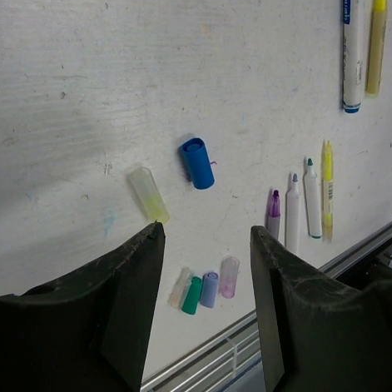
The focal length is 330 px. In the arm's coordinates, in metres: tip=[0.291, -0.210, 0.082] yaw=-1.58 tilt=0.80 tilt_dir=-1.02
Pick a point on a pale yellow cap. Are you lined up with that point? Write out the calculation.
Pale yellow cap: at (150, 195)
Where the gripper would land if lowered vertically: (138, 185)
Offset right in the picture: about 0.006 m
Offset up in the picture: about -0.009 m
Picture right, in the arm's axes = (cos(yaw), sin(yaw)) = (cos(-1.58), sin(-1.58)) = (-0.009, -1.000)
Picture up, in the arm's axes = (-sin(yaw), cos(yaw)) = (1.000, -0.009)
Move = offset right * picture right + offset up * picture up = 0.006 * (-0.009, -1.000) + (-0.009) * (1.000, -0.009) = (-0.009, -0.006) m
New position = tip + move = (0.291, -0.210) + (-0.009, -0.006) = (0.282, -0.216) m
Length of the move = sqrt((-0.009)^2 + (-0.006)^2) = 0.011 m
Lined up (within 0.02 m)? 0.011 < 0.02, so yes
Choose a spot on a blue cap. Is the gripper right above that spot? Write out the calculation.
Blue cap: at (197, 163)
Where the gripper would land if lowered vertically: (138, 185)
Offset right in the picture: about 0.038 m
Offset up in the picture: about 0.005 m
Picture right, in the arm's axes = (cos(yaw), sin(yaw)) = (cos(-1.58), sin(-1.58)) = (-0.009, -1.000)
Picture up, in the arm's axes = (-sin(yaw), cos(yaw)) = (1.000, -0.009)
Move = offset right * picture right + offset up * picture up = 0.038 * (-0.009, -1.000) + 0.005 * (1.000, -0.009) = (0.005, -0.038) m
New position = tip + move = (0.291, -0.210) + (0.005, -0.038) = (0.296, -0.248) m
Length of the move = sqrt(0.005^2 + (-0.038)^2) = 0.038 m
Lined up (within 0.02 m)? 0.038 >= 0.02, so no
